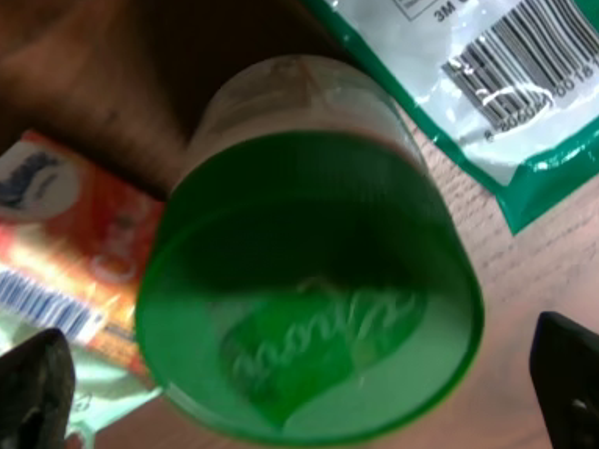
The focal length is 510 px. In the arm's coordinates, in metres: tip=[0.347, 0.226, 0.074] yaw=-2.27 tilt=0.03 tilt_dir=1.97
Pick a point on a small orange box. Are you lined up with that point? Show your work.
Small orange box: pixel (39, 243)
Spot straight below the gripper: (289, 357)
Offset right in the picture ≈ -0.064 m
Offset up in the picture ≈ 0.002 m
Picture right, in the arm's axes = (cos(yaw), sin(yaw)) = (cos(-2.27), sin(-2.27)) = (-0.644, -0.765)
Picture up, in the arm's axes = (-sin(yaw), cos(yaw)) = (0.765, -0.644)
Move = offset right × picture right + offset up × picture up = -0.064 × (-0.644, -0.765) + 0.002 × (0.765, -0.644) = (0.043, 0.048) m
New position = tip + move = (0.347, 0.226) + (0.043, 0.048) = (0.390, 0.274) m
Length of the move = √(0.043² + 0.048²) = 0.064 m
Lined up (within 0.02 m)? 0.064 ≥ 0.02, so no
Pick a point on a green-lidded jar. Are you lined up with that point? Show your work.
Green-lidded jar: pixel (312, 307)
Spot straight below the gripper: (289, 357)
Offset right in the picture ≈ 0.004 m
Offset up in the picture ≈ 0.012 m
Picture right, in the arm's axes = (cos(yaw), sin(yaw)) = (cos(-2.27), sin(-2.27)) = (-0.644, -0.765)
Picture up, in the arm's axes = (-sin(yaw), cos(yaw)) = (0.765, -0.644)
Move = offset right × picture right + offset up × picture up = 0.004 × (-0.644, -0.765) + 0.012 × (0.765, -0.644) = (0.007, -0.011) m
New position = tip + move = (0.347, 0.226) + (0.007, -0.011) = (0.354, 0.215) m
Length of the move = √(0.007² + (-0.011)²) = 0.013 m
Lined up (within 0.02 m)? 0.013 < 0.02, so yes
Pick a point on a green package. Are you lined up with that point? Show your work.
Green package: pixel (543, 28)
Spot straight below the gripper: (289, 357)
Offset right in the picture ≈ 0.067 m
Offset up in the picture ≈ 0.050 m
Picture right, in the arm's axes = (cos(yaw), sin(yaw)) = (cos(-2.27), sin(-2.27)) = (-0.644, -0.765)
Picture up, in the arm's axes = (-sin(yaw), cos(yaw)) = (0.765, -0.644)
Move = offset right × picture right + offset up × picture up = 0.067 × (-0.644, -0.765) + 0.050 × (0.765, -0.644) = (-0.005, -0.083) m
New position = tip + move = (0.347, 0.226) + (-0.005, -0.083) = (0.342, 0.143) m
Length of the move = √((-0.005)² + (-0.083)²) = 0.083 m
Lined up (within 0.02 m)? 0.083 ≥ 0.02, so no
